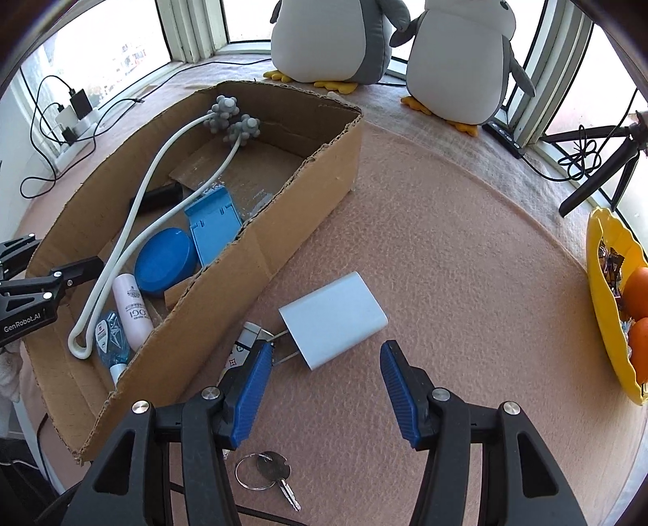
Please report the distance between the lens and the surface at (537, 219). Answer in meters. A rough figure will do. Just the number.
0.18
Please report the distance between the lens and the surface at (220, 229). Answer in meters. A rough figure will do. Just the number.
0.15
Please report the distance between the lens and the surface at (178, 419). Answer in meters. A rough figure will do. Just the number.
0.06
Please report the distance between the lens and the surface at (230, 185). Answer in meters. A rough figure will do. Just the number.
0.17
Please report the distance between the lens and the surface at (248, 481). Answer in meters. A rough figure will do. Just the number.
0.10
